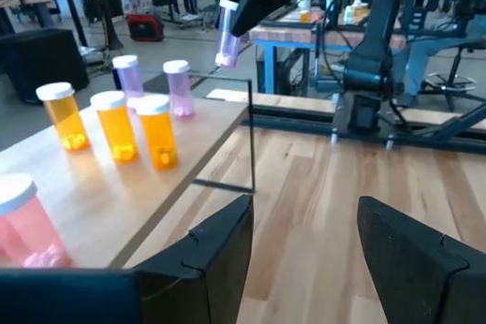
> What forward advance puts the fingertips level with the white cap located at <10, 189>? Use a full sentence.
To be level with the white cap located at <10, 189>, the gripper must still advance 0.043 meters.
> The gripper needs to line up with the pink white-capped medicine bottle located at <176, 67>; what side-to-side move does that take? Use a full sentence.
The lateral move that lines the hand up with the pink white-capped medicine bottle located at <176, 67> is 0.129 meters to the left.
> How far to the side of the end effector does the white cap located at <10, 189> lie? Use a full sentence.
Compared with the fingertips, the white cap located at <10, 189> sits off to the side by 0.151 meters to the left.
